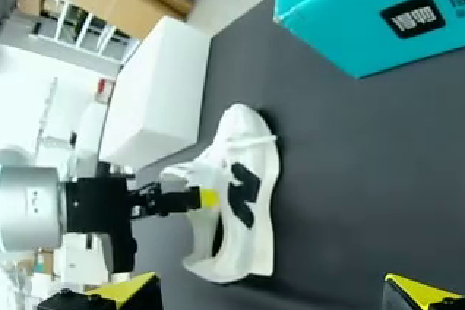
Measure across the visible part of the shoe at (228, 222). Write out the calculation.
True size ≈ 21.4 cm
Opposite edges: (215, 137), (238, 278)
Size in the image = sqrt((238 - 215)^2 + (278 - 137)^2) = 143 px
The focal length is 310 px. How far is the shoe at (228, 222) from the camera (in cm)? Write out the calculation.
Depth = focal length * true size / size in the image = 310 * 21.4 / 143 = 46.4 cm
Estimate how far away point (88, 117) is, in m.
1.669
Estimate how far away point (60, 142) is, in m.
3.292
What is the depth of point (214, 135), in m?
0.637
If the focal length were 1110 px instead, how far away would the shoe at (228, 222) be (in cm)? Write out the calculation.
Depth = focal length * true size / size in the image = 1110 * 21.4 / 143 = 166.1 cm
